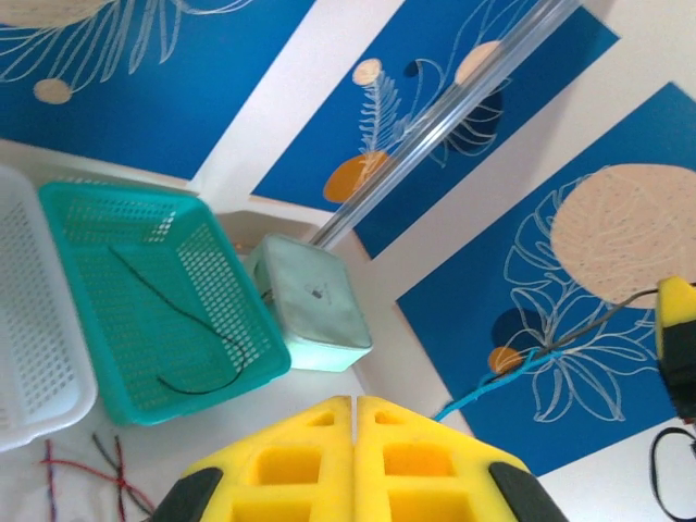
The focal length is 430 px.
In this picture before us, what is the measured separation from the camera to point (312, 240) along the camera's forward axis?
1.060 metres

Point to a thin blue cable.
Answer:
[511,375]

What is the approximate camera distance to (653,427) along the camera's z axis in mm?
650

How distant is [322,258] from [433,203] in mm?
261

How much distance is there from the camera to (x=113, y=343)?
1.916 feet

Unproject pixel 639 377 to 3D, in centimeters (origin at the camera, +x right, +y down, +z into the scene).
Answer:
(45.7, 18.4, 66.4)

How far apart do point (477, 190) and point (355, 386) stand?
464 mm

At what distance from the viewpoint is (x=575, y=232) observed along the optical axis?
73.3 centimetres

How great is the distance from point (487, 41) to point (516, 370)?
60.1 centimetres

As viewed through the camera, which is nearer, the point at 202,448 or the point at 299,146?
the point at 202,448

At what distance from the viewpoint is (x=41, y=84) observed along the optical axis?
49.1 centimetres

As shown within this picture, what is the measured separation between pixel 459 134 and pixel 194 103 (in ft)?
1.713

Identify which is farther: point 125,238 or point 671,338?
point 125,238

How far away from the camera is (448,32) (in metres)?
0.712

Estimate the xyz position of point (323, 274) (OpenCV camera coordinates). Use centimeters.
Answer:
(-5.2, 2.9, 88.9)

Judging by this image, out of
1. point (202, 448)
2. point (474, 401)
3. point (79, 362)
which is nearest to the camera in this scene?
point (79, 362)

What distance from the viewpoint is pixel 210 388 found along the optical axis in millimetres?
637

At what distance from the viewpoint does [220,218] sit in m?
0.836
